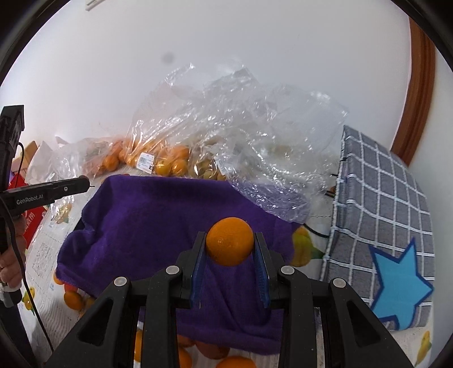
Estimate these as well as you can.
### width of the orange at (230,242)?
about 3.1 cm

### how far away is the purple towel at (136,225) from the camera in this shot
about 24.8 cm

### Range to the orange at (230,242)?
about 10.0 cm

